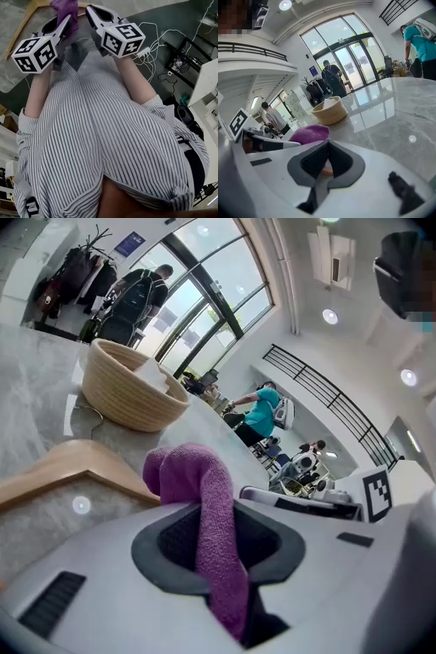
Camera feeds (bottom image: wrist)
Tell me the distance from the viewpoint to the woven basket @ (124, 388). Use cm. 15.0 centimeters
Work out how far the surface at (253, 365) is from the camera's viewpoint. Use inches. 181.5 inches
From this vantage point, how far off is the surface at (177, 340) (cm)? 271.3 centimeters
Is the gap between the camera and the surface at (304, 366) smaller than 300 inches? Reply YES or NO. YES
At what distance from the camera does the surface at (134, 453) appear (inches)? 7.0 inches
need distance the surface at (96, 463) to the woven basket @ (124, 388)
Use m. 0.106 meters
